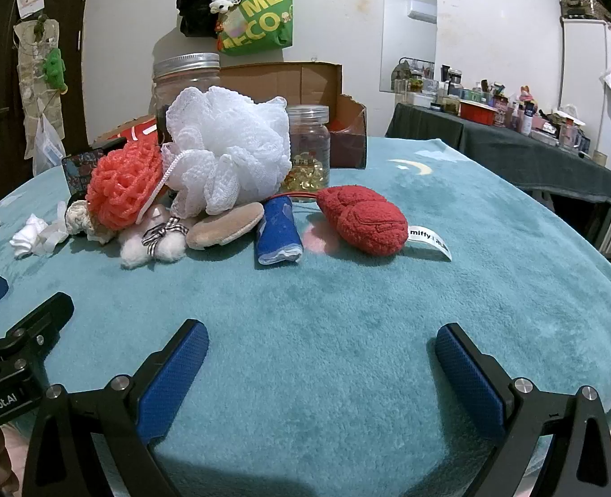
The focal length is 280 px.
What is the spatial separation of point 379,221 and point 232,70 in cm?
48.1

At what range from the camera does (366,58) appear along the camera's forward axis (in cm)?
109.5

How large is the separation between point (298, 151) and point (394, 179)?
12.4 cm

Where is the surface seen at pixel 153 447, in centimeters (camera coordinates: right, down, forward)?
(-5.3, 6.8, 6.6)

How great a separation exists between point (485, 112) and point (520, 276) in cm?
106.0

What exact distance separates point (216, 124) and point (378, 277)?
0.128 metres

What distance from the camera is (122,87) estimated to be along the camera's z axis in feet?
3.645

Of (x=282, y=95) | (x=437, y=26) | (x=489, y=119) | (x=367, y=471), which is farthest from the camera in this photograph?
(x=437, y=26)

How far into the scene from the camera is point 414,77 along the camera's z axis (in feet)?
3.695

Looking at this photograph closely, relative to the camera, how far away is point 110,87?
1096 millimetres

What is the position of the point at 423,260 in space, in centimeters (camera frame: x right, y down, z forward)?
(7.0, 0.7, 15.4)

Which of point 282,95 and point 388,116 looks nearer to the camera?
point 282,95

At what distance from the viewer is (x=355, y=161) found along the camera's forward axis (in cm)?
30.2

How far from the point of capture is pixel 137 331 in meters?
0.109

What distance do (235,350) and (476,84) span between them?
5.484ft

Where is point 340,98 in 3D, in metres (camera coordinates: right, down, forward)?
(0.059, -0.263, 0.434)

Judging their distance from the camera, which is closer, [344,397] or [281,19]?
[344,397]

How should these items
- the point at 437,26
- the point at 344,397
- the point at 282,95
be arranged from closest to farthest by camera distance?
the point at 344,397 < the point at 282,95 < the point at 437,26

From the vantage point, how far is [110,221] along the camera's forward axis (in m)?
0.144

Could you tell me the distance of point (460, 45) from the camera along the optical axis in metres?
0.998

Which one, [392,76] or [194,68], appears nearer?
[194,68]

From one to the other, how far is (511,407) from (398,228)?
11.0cm

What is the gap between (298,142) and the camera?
0.204 m
